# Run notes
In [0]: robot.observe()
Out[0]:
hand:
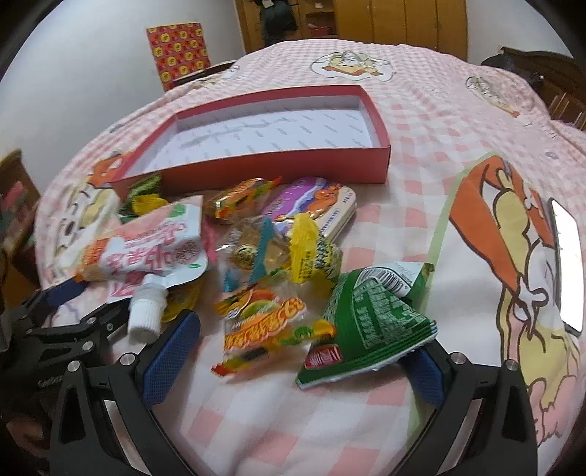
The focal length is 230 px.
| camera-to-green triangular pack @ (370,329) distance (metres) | 0.075 |
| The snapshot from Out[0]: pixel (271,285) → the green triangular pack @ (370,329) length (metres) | 0.046 |
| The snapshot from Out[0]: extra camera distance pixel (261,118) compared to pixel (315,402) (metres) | 0.184 |
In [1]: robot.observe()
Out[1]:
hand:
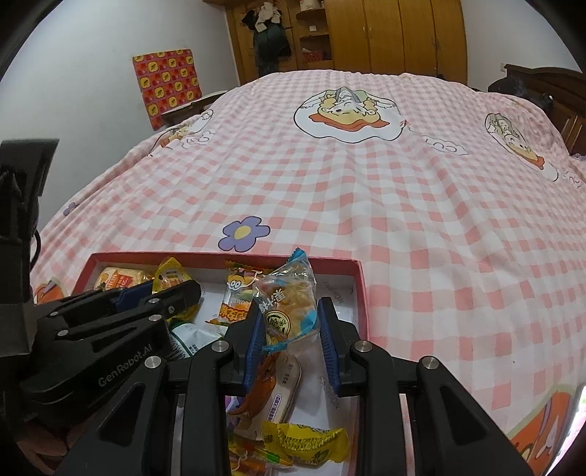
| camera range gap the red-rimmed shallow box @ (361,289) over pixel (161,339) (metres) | 0.036 |
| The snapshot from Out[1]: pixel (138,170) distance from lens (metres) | 0.406 |
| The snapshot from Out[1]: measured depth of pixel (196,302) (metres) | 0.153 |
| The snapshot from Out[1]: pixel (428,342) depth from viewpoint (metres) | 0.117 |
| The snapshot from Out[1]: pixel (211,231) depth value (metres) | 0.225 |
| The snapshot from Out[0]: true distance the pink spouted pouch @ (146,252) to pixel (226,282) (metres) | 0.052 |
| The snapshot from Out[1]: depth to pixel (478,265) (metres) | 0.143 |
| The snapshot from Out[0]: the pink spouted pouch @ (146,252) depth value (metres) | 0.109 |
